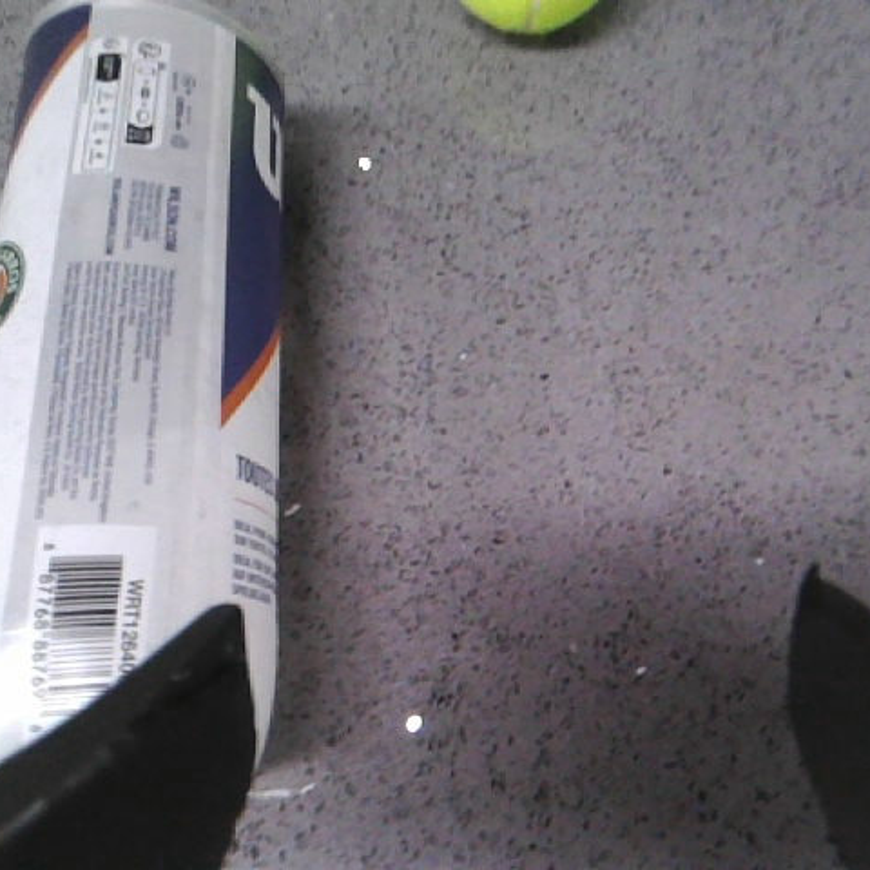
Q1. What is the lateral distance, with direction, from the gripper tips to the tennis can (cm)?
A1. 8.7 cm left.

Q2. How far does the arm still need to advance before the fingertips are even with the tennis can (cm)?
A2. About 7.5 cm.

